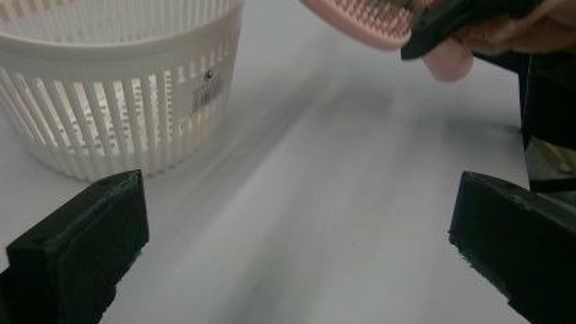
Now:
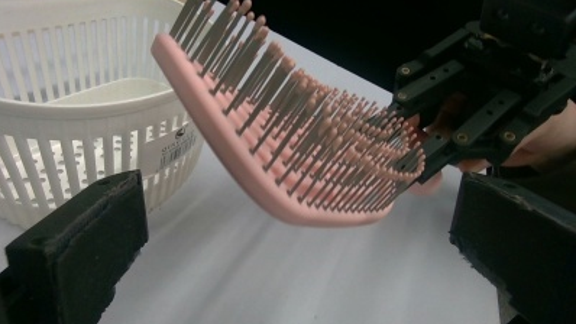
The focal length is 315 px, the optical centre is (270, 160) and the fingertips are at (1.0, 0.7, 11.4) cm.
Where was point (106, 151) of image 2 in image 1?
[143, 92]
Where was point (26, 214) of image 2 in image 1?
[79, 164]
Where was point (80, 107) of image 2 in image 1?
[116, 46]
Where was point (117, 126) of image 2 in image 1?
[152, 66]
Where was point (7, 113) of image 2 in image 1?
[54, 57]
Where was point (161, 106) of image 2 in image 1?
[189, 44]
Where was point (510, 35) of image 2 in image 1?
out of view
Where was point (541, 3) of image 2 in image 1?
out of view
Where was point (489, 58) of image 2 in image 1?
out of view
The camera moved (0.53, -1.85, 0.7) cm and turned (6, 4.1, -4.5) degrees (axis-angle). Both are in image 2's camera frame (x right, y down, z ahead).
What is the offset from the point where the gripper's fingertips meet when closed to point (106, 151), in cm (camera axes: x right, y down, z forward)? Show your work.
Match in image 1: (143, 92)
Lens distortion: small
Without the rotation = (143, 92) rotated by (-6, -4.1, 4.5) degrees = (123, 114)
Disparity in y = 114 − 151 = -37 px
Pixels from centre = 114 − 160 = -46 px
Depth = (focal length × move down − pixels from centre × move ahead) ÷ disparity = (315 × (-1.85) − (-46) × 0.7) ÷ (-37) = (-582.75 − (-32.2)) ÷ (-37) = -550.55 ÷ (-37) = 14.9 cm
Right of the camera = (x − centre x) × depth ÷ focal length = (106 − 270) × 14.9 ÷ 315 = -7.8 cm
Down from the camera = (y − centre y) × depth ÷ focal length = (151 − 160) × 14.9 ÷ 315 = -0.4 cm
From the fingertips = (right, down, depth) − fingertips = (-7.8, -0.4, 14.9) − (1.0, 0.7, 11.4) = (-8.8, -1.1, 3.5) cm
Between the fingers? no
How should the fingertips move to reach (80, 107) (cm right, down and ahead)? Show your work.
Match in image 1: (116, 46)
Lens distortion: small
Without the rotation = (116, 46) rotated by (-6, -4.1, 4.5) degrees = (101, 66)
Disparity in y = 66 − 107 = -41 px
Pixels from centre = 66 − 160 = -94 px
Depth = (focal length × move down − pixels from centre × move ahead) ÷ disparity = (315 × (-1.85) − (-94) × 0.7) ÷ (-41) = (-582.75 − (-65.8)) ÷ (-41) = -516.95 ÷ (-41) = 12.6 cm
Right of the camera = (x − centre x) × depth ÷ focal length = (80 − 270) × 12.6 ÷ 315 = -7.6 cm
Down from the camera = (y − centre y) × depth ÷ focal length = (107 − 160) × 12.6 ÷ 315 = -2.1 cm
From the fingertips = (right, down, depth) − fingertips = (-7.6, -2.1, 12.6) − (1.0, 0.7, 11.4) = (-8.6, -2.8, 1.2) cm
Between the fingers? no
